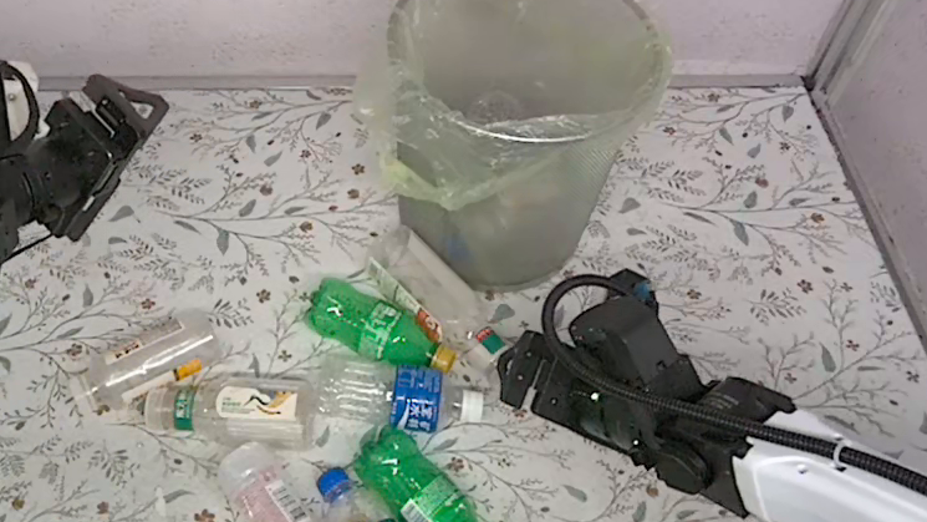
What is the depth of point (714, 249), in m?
1.071
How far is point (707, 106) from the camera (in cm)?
122.1
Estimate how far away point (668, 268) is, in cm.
105.4
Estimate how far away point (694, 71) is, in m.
1.276
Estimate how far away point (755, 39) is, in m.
1.244
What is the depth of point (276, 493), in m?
0.830
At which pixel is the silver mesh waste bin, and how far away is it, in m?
(518, 95), 1.014 m
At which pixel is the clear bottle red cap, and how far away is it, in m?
(279, 503), 0.827 m
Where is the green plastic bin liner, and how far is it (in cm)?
(489, 80), 99.1 cm
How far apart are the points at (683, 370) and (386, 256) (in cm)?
41.8
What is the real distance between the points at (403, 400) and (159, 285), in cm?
31.8
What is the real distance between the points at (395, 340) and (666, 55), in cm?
38.0
